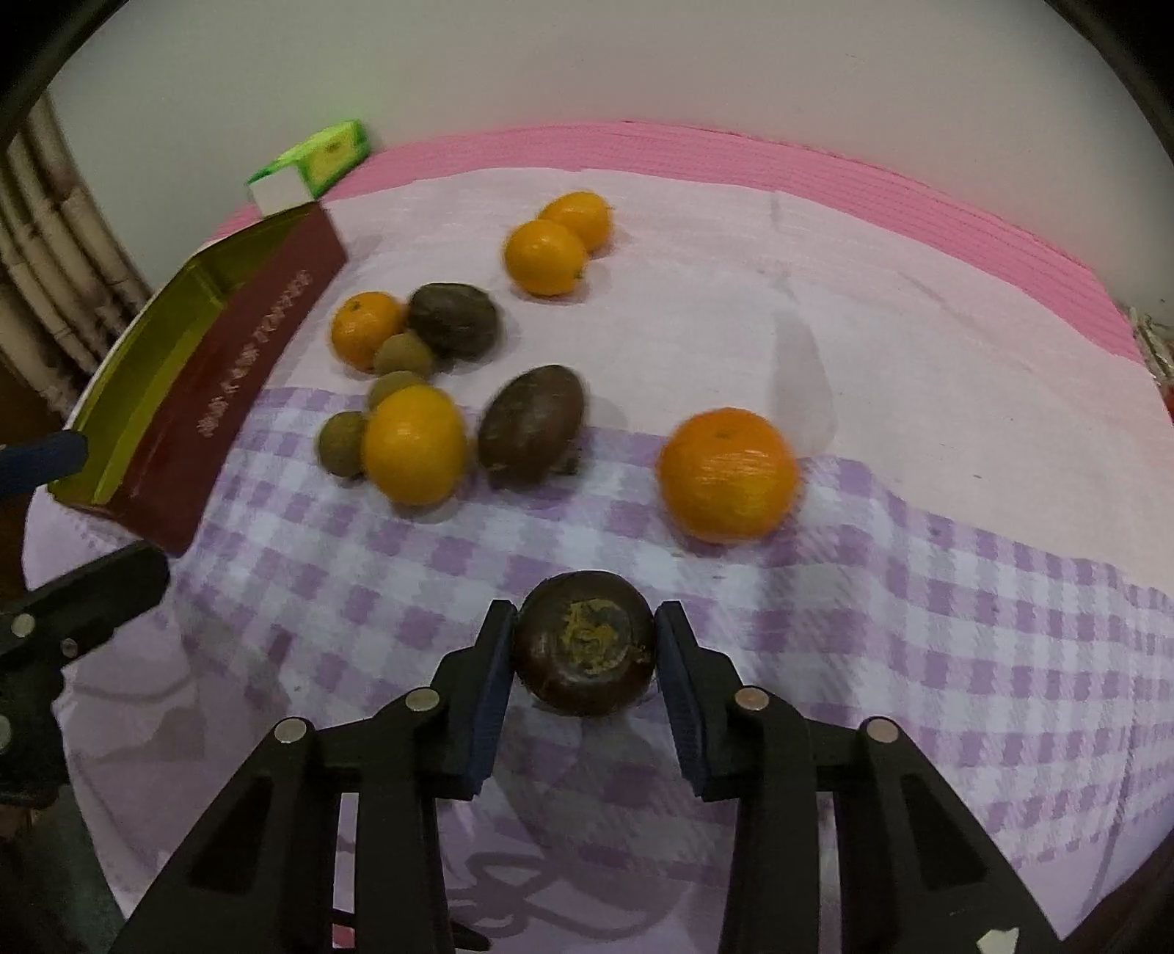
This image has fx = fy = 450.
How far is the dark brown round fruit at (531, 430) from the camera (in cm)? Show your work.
Physical size ≈ 3.6 cm
Edges: (531, 370), (531, 486)
Size in pixels = 486 - 370 = 116 px
Depth = focal length · physical size / size in pixels = 450 · 3.6 / 116 = 14.0 cm
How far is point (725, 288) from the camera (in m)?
0.193
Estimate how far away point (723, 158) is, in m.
0.283
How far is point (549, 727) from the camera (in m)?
0.115
